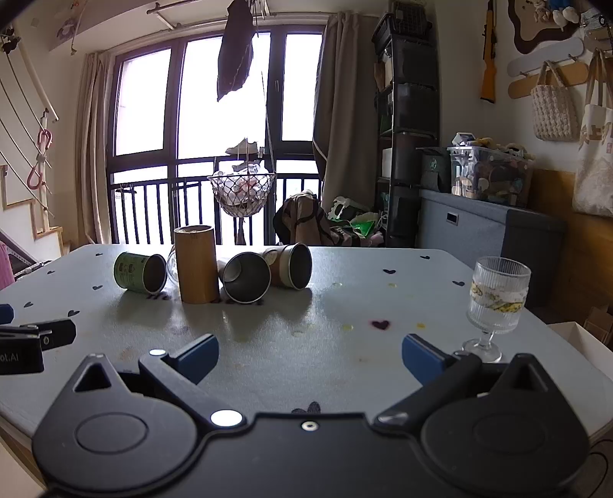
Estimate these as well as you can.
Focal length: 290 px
Input: At which pixel can you see any storage box, and how far away, in mm?
Output: <490, 176>, 904 mm
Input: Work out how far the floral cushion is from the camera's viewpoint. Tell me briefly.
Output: I don't see any floral cushion in this image.
Input: How far is the tan cup at pixel <293, 266> from me, looking through this camera? Tell me briefly.
Output: Somewhere near 499 mm.
Input: Need the closer of the green cup and point <161, 337> to the camera. Tell me briefly.
Output: Point <161, 337> is the nearer one.
Input: What is the distance between the camera and point <391, 284>? Tell me briefly.
Output: 539 mm from the camera.
Input: Pick the nearer of the tall bamboo cup and point <426, 115>. Tell me briefly.
Output: The tall bamboo cup is closer.
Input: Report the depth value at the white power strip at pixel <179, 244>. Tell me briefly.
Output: I don't see a white power strip.
